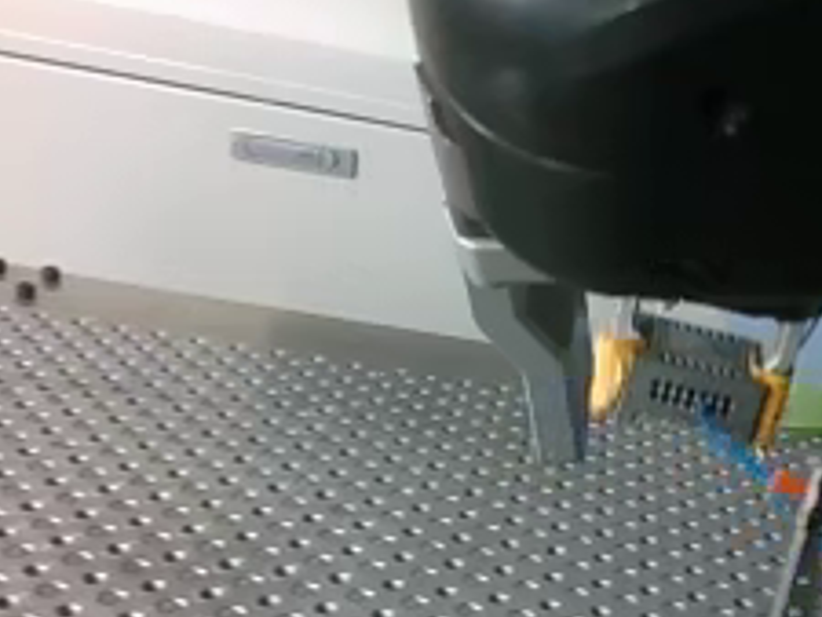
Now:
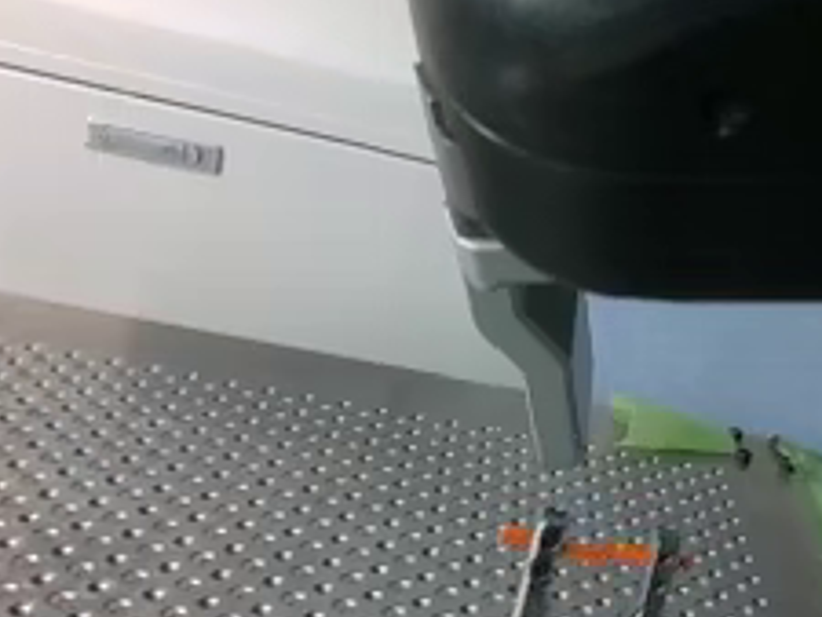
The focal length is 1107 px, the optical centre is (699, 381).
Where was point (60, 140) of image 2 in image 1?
[206, 149]
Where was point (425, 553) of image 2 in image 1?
[599, 534]
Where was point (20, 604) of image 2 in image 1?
[211, 587]
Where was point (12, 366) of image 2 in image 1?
[181, 359]
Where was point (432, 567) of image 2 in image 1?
[608, 549]
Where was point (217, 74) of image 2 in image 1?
[348, 79]
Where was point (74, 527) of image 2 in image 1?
[256, 513]
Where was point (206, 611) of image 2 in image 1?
[392, 593]
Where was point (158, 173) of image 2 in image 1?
[296, 178]
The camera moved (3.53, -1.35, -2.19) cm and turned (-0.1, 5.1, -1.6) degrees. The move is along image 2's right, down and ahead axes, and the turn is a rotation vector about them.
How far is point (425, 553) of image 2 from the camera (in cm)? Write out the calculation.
Same point in image 1: (599, 534)
Lens distortion: small
With the camera's turn undone = (599, 534) rotated by (0.1, -5.1, 1.6) degrees = (494, 530)
Disparity in x = 494 − 425 = 69 px
Pixels from centre = 494 − 699 = -205 px
Depth = (focal length × move right − pixels from centre × move ahead) / disparity = (1107 × 3.53 − (-205) × (-2.19)) / 69 = (3907.71 − 448.95) / 69 = 3458.76 / 69 = 50.1 cm
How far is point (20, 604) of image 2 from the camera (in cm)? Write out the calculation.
Same point in image 1: (211, 587)
Lens distortion: small
With the camera's turn undone = (211, 587) rotated by (0.1, -5.1, 1.6) degrees = (82, 579)
Disparity in x = 82 − 20 = 62 px
Pixels from centre = 82 − 699 = -617 px
Depth = (focal length × move right − pixels from centre × move ahead) / disparity = (1107 × 3.53 − (-617) × (-2.19)) / 62 = (3907.71 − 1351.23) / 62 = 2556.48 / 62 = 41.2 cm
